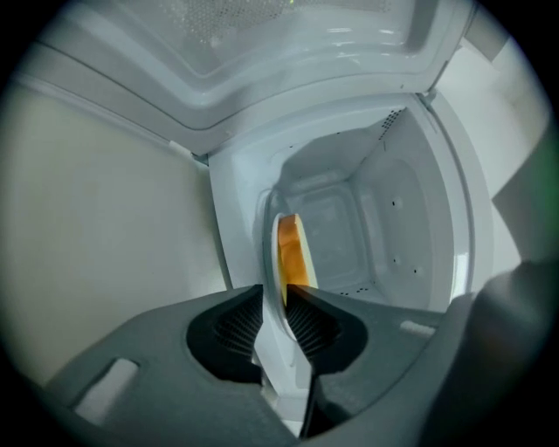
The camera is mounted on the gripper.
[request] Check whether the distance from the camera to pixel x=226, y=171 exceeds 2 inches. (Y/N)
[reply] Y
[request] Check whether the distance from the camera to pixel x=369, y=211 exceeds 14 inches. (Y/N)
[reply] N
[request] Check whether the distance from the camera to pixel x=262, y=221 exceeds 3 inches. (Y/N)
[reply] Y
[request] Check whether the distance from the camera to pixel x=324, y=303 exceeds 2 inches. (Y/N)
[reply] Y
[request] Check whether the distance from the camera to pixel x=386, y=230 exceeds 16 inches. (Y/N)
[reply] N
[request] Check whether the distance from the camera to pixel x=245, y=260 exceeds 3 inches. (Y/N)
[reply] Y
